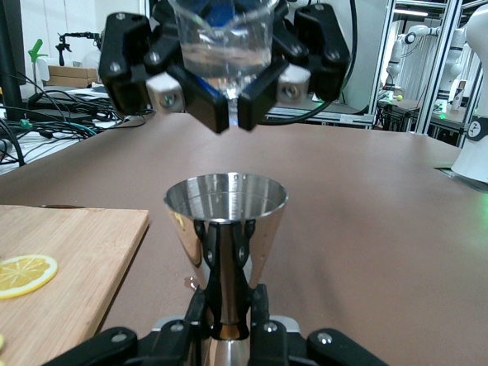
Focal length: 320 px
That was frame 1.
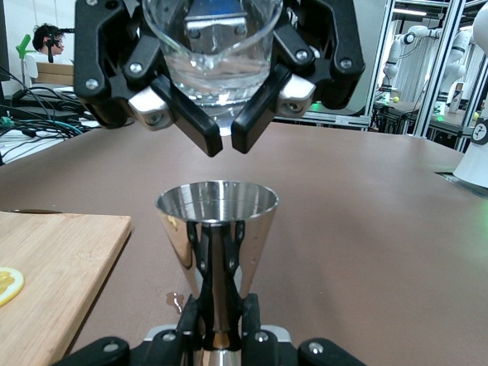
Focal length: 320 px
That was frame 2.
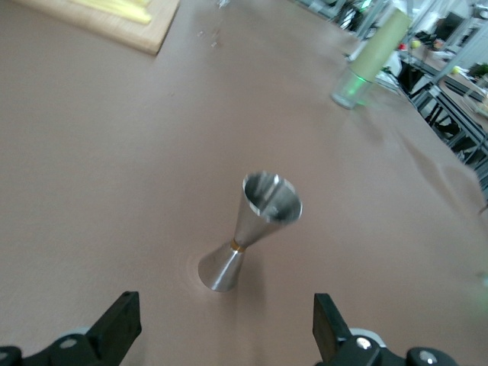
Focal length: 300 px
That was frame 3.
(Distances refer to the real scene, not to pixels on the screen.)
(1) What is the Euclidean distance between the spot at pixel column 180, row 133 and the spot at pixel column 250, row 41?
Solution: 20.6 inches
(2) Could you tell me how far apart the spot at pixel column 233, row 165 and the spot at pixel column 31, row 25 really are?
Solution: 14.0 inches
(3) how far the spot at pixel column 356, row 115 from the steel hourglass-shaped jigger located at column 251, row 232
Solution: 25.7 inches
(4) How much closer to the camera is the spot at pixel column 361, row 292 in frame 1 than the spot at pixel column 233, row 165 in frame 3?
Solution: 3.2 inches
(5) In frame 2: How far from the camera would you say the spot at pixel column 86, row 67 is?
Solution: 6.9 inches
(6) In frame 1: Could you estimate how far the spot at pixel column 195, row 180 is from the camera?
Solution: 5.6 inches
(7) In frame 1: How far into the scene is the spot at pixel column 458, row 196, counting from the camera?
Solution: 25.1 inches
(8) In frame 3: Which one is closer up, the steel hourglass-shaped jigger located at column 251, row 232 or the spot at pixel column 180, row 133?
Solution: the steel hourglass-shaped jigger located at column 251, row 232
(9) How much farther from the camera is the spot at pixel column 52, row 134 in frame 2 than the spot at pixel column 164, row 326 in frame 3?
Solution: 23.2 inches
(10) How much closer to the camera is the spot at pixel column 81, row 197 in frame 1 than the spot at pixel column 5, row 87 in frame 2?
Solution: 14.2 inches
